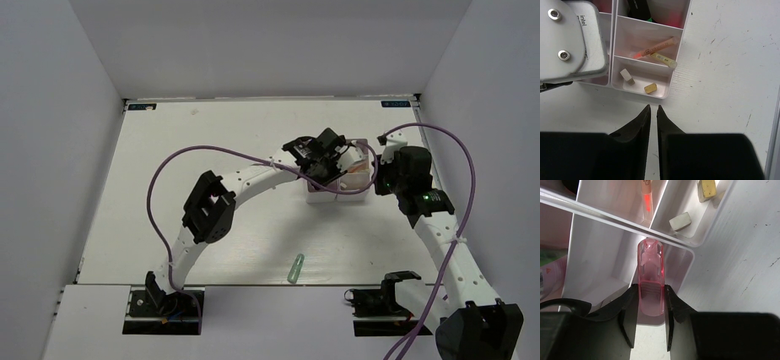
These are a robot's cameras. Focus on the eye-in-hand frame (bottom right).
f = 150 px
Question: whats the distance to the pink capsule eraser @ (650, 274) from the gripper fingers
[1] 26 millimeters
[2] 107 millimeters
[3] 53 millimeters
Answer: 1

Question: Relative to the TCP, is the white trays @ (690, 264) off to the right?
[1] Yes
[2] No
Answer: 1

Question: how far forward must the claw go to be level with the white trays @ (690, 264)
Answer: 15 millimeters.

